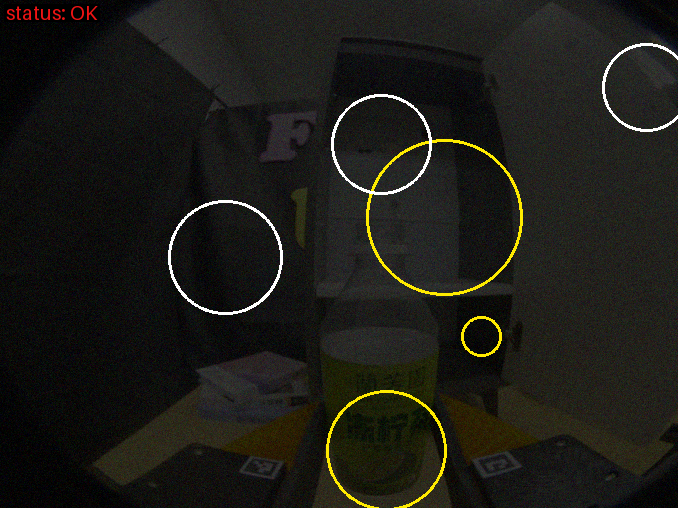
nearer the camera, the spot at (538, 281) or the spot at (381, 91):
the spot at (538, 281)
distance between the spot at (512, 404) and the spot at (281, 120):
1.583 metres
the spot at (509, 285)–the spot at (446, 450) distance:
0.416 metres
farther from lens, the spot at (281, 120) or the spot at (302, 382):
the spot at (281, 120)
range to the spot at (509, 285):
0.396 metres
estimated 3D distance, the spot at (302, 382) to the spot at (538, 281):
0.571 metres
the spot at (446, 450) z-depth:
0.073 metres
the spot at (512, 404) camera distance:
0.436 metres
